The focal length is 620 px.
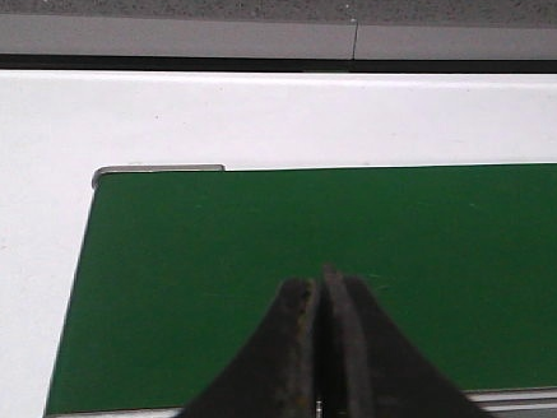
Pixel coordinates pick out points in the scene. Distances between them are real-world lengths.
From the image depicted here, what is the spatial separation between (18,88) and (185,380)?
1.162ft

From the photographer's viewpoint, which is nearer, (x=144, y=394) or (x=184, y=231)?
(x=144, y=394)

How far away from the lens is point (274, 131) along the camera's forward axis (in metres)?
0.52

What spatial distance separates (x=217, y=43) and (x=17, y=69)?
7.02 inches

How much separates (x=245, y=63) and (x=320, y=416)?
1.638 feet

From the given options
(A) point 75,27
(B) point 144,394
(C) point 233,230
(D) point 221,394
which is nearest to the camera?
(D) point 221,394

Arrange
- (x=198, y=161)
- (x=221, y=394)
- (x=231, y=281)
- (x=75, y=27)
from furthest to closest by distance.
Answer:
(x=75, y=27), (x=198, y=161), (x=231, y=281), (x=221, y=394)

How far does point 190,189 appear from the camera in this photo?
0.38 metres

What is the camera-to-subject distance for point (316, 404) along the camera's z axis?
0.10 m

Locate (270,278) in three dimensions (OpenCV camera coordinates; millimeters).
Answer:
(-4, 38, 343)

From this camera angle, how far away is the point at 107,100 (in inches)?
21.36

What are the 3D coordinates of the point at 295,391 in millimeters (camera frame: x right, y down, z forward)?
(2, 22, 75)

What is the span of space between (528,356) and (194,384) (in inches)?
6.47

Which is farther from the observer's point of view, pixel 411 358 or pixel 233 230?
pixel 233 230

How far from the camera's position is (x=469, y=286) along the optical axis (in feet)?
1.11

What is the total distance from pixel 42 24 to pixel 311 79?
0.23m

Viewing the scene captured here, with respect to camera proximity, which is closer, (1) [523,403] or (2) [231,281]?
(1) [523,403]

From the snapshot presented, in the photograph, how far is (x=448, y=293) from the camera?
33.5 cm

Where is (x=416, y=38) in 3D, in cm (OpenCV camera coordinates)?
(12.3, -15.3, 54.9)

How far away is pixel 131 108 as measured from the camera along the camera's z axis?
21.04 inches

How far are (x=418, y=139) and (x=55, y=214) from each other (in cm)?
28.7

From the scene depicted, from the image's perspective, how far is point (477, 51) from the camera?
1.841ft

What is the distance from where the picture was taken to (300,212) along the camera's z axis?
373 mm
